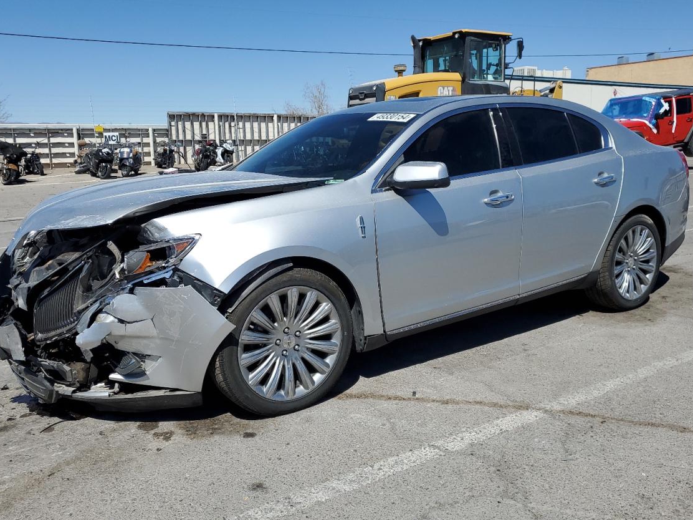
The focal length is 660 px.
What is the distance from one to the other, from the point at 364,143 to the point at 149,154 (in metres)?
27.4

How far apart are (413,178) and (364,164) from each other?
0.42 meters

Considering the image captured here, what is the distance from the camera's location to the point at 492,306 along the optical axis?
14.8 ft

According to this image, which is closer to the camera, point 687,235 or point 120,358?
point 120,358

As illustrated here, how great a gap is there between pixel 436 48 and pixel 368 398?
15.1m

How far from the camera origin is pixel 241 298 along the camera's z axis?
3403 millimetres

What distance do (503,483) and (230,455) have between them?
1.32 metres

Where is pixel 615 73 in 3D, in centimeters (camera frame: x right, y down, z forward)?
(2408, -1666, 5883)

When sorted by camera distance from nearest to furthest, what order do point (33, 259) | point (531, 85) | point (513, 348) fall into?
point (33, 259) < point (513, 348) < point (531, 85)

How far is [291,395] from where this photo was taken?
3674 millimetres

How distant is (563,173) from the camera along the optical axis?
4794 mm

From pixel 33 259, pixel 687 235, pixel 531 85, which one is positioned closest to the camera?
pixel 33 259

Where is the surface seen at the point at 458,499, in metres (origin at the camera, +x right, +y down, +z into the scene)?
(0.48, 1.03, 2.84)

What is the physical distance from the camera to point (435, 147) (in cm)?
430

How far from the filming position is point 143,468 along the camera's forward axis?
10.4ft

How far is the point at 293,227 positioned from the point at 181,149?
2513 centimetres

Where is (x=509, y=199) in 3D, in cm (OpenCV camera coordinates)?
(110, -41, 444)

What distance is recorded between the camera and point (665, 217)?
554cm

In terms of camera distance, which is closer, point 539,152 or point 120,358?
point 120,358

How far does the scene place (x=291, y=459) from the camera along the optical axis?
3221 mm

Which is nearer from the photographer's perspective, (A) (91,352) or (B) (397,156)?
(A) (91,352)

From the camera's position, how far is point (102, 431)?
3.60 meters

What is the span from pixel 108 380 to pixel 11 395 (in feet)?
3.69
